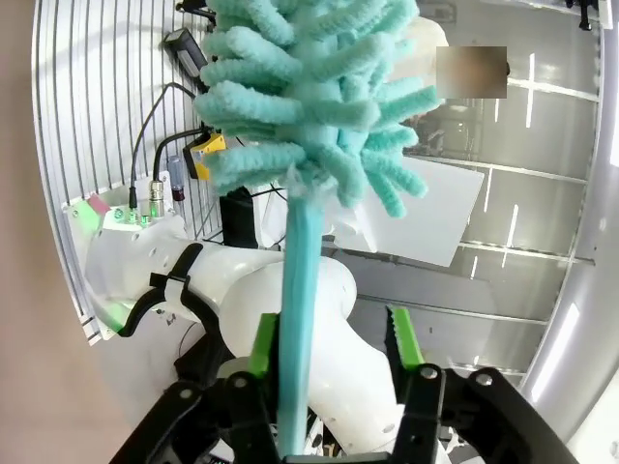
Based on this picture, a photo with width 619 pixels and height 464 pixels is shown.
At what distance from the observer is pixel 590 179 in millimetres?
1954

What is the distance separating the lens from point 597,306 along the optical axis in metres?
1.857

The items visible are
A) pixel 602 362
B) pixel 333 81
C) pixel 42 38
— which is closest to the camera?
pixel 333 81

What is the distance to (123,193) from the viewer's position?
20.52 inches

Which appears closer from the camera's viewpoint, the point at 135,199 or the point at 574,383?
the point at 135,199

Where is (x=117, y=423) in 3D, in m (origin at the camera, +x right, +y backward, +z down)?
(-0.263, -0.381, 0.255)

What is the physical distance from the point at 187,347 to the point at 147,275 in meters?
1.887

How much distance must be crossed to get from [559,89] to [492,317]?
1.886 m

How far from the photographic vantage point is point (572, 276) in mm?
2191

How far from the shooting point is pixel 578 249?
2125 mm

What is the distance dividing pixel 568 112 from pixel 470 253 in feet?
4.389

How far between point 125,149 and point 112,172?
4.7 cm

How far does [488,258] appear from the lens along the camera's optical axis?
248.7 centimetres

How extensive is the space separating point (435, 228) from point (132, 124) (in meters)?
0.653

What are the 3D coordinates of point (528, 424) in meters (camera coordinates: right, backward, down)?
(0.058, -0.071, 0.050)

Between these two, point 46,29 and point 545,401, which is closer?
point 46,29

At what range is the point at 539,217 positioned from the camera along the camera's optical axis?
2.224 m

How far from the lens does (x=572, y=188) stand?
2.051 metres

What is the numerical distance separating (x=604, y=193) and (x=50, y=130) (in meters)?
2.957

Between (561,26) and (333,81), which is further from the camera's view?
(561,26)

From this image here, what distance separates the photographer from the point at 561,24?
5.740 feet

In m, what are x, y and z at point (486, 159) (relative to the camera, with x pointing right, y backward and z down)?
(1.281, -2.288, -0.561)

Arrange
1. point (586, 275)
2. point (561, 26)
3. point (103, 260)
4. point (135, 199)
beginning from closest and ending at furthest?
point (103, 260) < point (135, 199) < point (561, 26) < point (586, 275)
